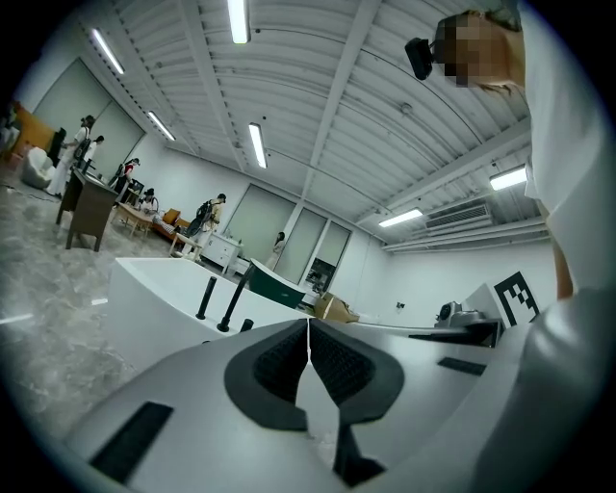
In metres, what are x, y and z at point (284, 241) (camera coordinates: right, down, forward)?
(-0.657, -0.192, 4.064)

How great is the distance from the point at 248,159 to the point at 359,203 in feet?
10.373

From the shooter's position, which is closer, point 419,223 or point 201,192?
point 419,223

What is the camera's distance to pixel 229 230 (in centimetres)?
369.7

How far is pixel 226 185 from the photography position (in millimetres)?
3912

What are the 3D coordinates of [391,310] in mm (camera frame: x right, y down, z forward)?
(2246, 1685, 3426)

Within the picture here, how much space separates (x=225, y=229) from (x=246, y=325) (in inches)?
158.97

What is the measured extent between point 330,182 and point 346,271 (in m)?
2.510

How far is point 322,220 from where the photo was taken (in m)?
4.291

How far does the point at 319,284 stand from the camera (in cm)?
420.6

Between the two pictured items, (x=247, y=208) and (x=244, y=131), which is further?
(x=247, y=208)

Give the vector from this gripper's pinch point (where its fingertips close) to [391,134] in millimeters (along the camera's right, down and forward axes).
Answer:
(1079, -1536, 1343)

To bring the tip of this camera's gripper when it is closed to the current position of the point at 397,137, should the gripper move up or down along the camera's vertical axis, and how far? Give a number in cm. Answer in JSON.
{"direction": "up", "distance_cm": 149.2}

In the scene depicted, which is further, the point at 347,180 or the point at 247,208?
the point at 247,208

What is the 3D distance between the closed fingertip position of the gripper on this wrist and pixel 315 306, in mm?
3770

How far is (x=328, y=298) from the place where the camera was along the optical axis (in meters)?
3.056

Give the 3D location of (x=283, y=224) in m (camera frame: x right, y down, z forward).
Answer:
(-0.704, -0.674, 4.157)

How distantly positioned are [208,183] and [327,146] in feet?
12.482

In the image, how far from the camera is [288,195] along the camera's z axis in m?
4.215

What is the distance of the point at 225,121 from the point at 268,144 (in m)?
0.976

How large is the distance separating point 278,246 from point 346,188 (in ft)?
7.533

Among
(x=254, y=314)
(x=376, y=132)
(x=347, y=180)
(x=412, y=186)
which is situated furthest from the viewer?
(x=347, y=180)

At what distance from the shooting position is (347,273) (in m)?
4.184

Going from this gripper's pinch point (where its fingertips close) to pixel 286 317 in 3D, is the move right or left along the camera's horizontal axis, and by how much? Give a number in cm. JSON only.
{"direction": "left", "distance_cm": 16.5}

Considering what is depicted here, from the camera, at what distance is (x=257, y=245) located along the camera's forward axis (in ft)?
13.202

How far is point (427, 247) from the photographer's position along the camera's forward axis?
10.080ft

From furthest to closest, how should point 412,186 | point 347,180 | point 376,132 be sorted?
1. point 347,180
2. point 412,186
3. point 376,132
